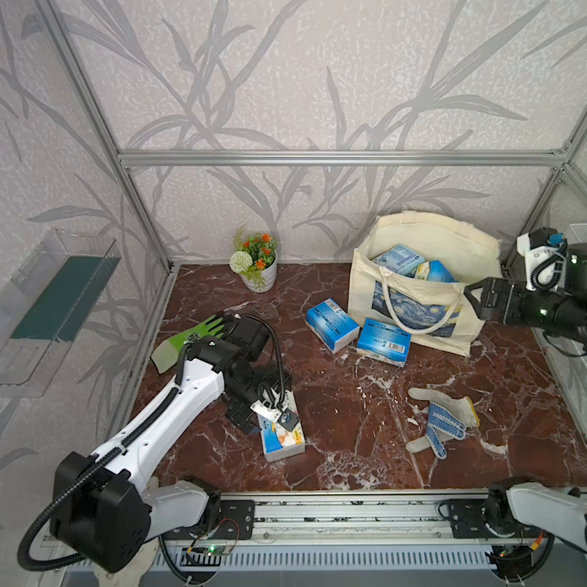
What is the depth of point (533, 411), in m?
0.904
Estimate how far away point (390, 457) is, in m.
0.831
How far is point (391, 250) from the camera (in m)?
1.013
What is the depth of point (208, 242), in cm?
121.1
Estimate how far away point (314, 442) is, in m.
0.854
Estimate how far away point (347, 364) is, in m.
0.991
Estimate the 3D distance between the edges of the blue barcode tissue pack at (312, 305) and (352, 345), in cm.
15.5
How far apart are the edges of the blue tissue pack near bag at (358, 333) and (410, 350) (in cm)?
14.2
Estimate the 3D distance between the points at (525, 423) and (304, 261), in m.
0.792
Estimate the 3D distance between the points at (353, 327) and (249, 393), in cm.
40.4
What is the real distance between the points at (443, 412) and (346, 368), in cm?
26.6
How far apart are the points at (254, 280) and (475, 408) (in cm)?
68.0
